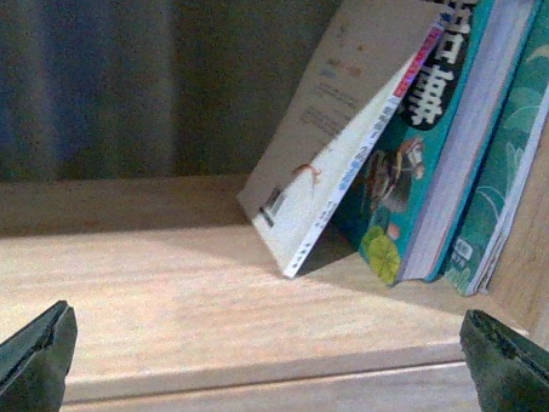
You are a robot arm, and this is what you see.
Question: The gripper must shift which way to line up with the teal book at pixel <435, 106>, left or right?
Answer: Looks like right.

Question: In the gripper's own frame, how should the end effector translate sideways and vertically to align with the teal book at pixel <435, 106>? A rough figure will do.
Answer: The sideways and vertical offset from the gripper's axis to the teal book at pixel <435, 106> is 0.13 m to the right and 0.02 m down.

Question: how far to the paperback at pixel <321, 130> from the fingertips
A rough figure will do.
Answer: Roughly 0.30 m.

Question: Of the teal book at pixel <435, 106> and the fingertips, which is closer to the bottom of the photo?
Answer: The fingertips are nearer the bottom of the photo than the teal book at pixel <435, 106>.

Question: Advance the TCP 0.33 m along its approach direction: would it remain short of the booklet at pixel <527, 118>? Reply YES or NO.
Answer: NO

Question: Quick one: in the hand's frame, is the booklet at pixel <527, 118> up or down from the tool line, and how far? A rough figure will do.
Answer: The gripper's vertical error to the booklet at pixel <527, 118>, expressed in its own frame, is 0.02 m down.

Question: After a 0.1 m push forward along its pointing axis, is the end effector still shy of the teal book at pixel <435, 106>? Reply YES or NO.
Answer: YES

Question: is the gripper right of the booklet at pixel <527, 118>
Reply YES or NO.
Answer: NO

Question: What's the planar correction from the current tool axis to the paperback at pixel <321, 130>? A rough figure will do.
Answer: Shift 0.07 m to the right and 0.06 m down.

